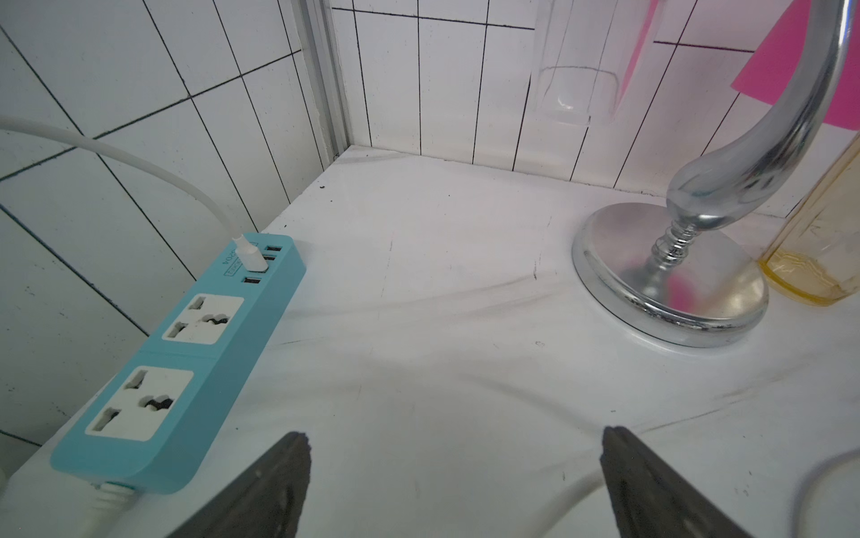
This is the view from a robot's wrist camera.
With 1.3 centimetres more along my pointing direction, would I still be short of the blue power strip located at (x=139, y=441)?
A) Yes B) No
A) Yes
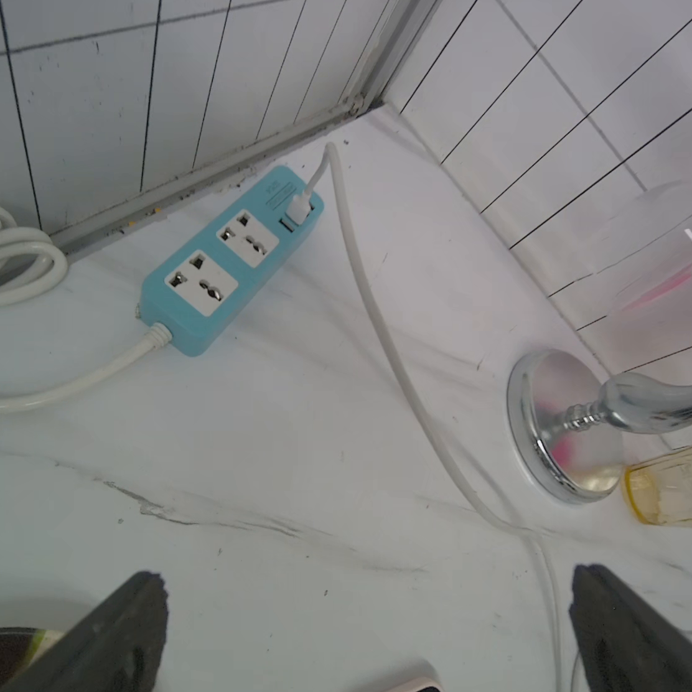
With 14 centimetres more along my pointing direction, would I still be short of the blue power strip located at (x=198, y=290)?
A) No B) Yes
B) Yes
